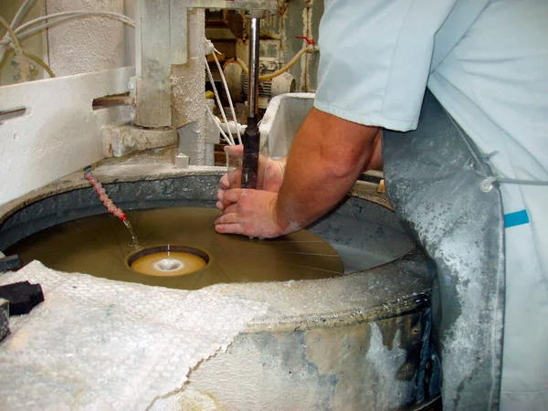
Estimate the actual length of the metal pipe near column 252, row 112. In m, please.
0.32 meters.
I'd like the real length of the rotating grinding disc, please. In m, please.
0.62 meters.
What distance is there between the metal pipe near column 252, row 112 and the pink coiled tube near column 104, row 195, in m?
0.33 meters.
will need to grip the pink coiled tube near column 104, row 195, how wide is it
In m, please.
0.02 meters.
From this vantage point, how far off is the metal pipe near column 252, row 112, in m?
1.51 meters.
